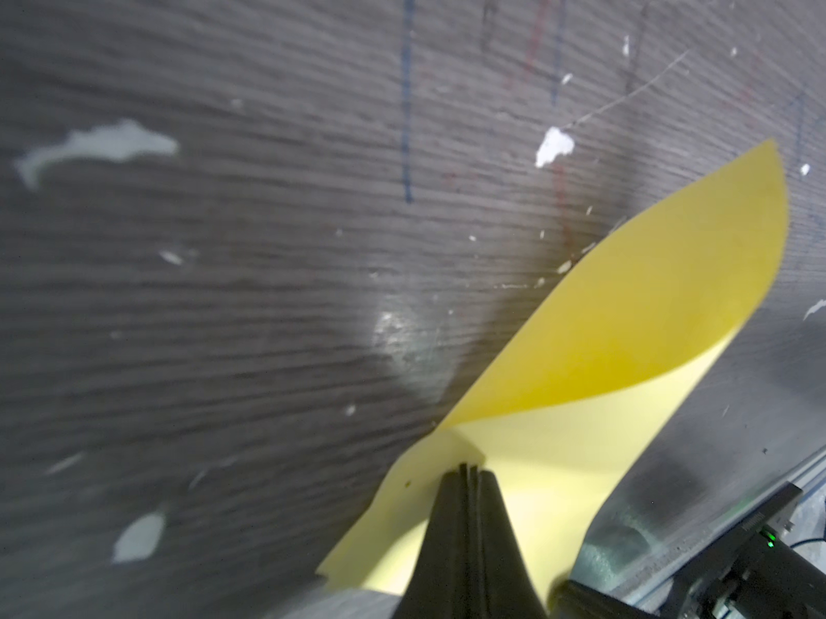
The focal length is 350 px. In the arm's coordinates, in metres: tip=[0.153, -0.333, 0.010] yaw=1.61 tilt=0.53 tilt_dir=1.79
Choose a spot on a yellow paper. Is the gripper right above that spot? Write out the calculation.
Yellow paper: pixel (563, 435)
Spot straight below the gripper: (455, 497)
Offset right in the picture ≈ 0.034 m
Offset up in the picture ≈ 0.009 m
Picture right, in the arm's axes = (cos(yaw), sin(yaw)) = (cos(1.61), sin(1.61)) = (-0.039, 0.999)
Picture up, in the arm's axes = (-sin(yaw), cos(yaw)) = (-0.999, -0.039)
Move = offset right × picture right + offset up × picture up = 0.034 × (-0.039, 0.999) + 0.009 × (-0.999, -0.039) = (-0.010, 0.034) m
Target = tip + move = (0.153, -0.333) + (-0.010, 0.034) = (0.143, -0.299) m
Distance to move = √((-0.010)² + 0.034²) = 0.035 m
Lined up (within 0.02 m)? 0.035 ≥ 0.02, so no
